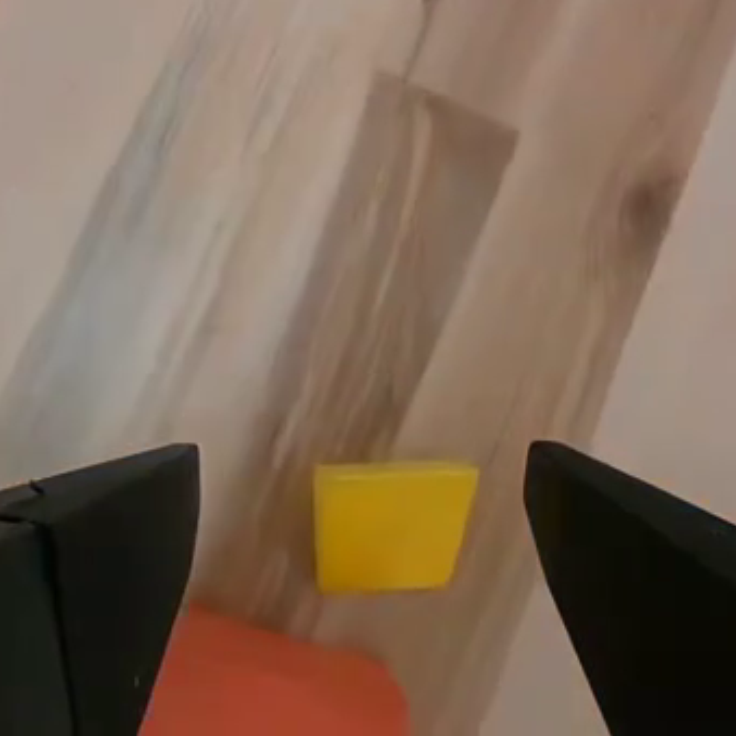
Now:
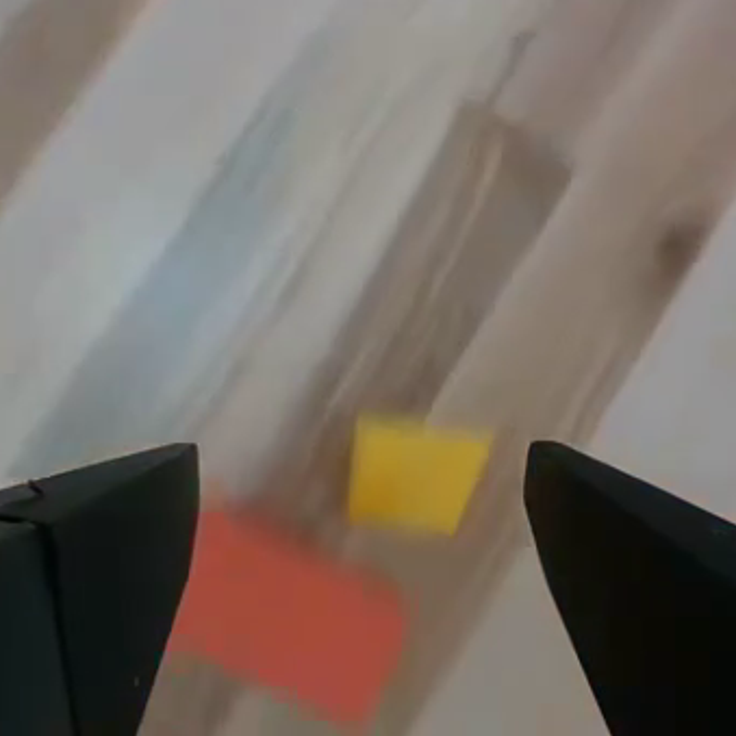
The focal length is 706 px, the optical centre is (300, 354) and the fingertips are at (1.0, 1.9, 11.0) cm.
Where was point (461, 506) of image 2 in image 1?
[451, 553]
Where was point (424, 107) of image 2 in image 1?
[334, 86]
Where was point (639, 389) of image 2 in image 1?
[634, 374]
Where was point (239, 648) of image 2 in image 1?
out of view
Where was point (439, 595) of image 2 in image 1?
[442, 664]
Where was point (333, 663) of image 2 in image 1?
out of view
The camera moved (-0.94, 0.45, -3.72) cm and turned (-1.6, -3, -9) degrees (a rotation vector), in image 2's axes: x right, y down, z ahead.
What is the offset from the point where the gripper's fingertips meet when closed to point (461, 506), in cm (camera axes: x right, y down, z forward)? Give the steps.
In image 1: (451, 553)
Lens distortion: small
Without the rotation = (451, 553) rotated by (1.6, 3, 9) degrees = (457, 558)
Shift in y = 558 - 506 = 52 px
Pixels from centre = 558 - 354 = 204 px
Depth = (focal length × move down - pixels from centre × move ahead) / shift = (706 × 0.45 - 204 × (-3.72)) / 52 = (317.7 - (-758.88)) / 52 = 1076.58 / 52 = 20.7 cm
Right of the camera = (x - centre x) × depth / focal length = (461 - 300) × 20.7 / 706 = 4.7 cm
Down from the camera = (y - centre y) × depth / focal length = (506 - 354) × 20.7 / 706 = 4.5 cm
Offset = (right, down, depth) - fingertips = (4.7, 4.5, 20.7) - (1.0, 1.9, 11.0) = (3.7, 2.6, 9.7) cm
If I closed now, would that point be between the fingertips? no
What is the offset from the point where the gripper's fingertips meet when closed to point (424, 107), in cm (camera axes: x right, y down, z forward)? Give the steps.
In image 1: (334, 86)
Lens distortion: small
Without the rotation = (334, 86) rotated by (1.6, 3, 9) degrees = (415, 73)
Shift in y = 73 - 107 = -34 px
Pixels from centre = 73 - 354 = -281 px
Depth = (focal length × move down - pixels from centre × move ahead) / shift = (706 × 0.45 - (-281) × (-3.72)) / (-34) = (317.7 - 1045.32) / (-34) = -727.62 / (-34) = 21.4 cm
Right of the camera = (x - centre x) × depth / focal length = (424 - 300) × 21.4 / 706 = 3.8 cm
Down from the camera = (y - centre y) × depth / focal length = (107 - 354) × 21.4 / 706 = -7.5 cm
Offset = (right, down, depth) - fingertips = (3.8, -7.5, 21.4) - (1.0, 1.9, 11.0) = (2.8, -9.4, 10.4) cm
If I closed now, would that point be between the fingertips? no
